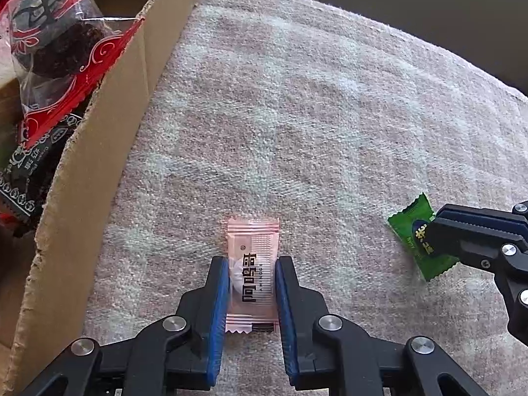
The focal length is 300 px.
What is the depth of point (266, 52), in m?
0.173
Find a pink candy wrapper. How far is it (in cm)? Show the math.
Location: (252, 248)
Edges: (252, 219), (252, 331)
Span in pixels = 331 - 219 = 112 px
Real span ≈ 4.5 cm
Depth = focal length * real span / span in pixels = 300 * 4.5 / 112 = 12.1 cm
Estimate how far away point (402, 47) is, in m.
0.199
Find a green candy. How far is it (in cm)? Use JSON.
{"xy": [411, 224], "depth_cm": 14.2}
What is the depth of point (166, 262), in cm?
12.7
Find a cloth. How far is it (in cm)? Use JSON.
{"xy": [332, 116], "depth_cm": 16.5}
